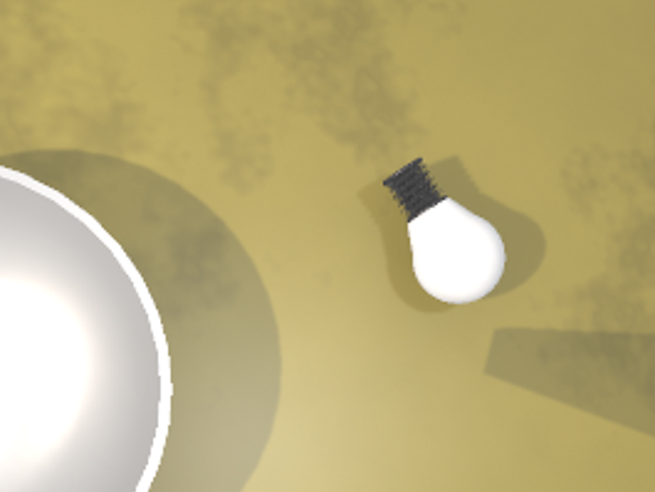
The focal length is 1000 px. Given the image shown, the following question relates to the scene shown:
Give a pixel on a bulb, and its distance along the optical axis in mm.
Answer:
(446, 238), 340 mm

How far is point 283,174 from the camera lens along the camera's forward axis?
0.36 m

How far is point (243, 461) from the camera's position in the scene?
32.3 centimetres

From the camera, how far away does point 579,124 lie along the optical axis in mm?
406

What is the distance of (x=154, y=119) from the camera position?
345 mm

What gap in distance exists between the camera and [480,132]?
38.9 centimetres

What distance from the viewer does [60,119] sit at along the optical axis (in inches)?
13.13

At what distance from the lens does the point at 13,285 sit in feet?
1.00
